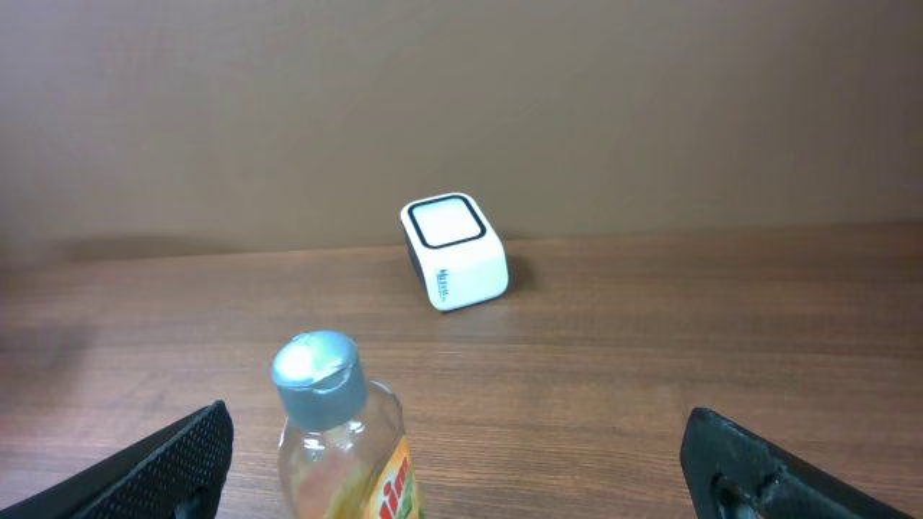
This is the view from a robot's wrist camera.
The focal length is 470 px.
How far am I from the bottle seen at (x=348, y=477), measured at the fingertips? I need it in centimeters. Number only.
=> 10.2
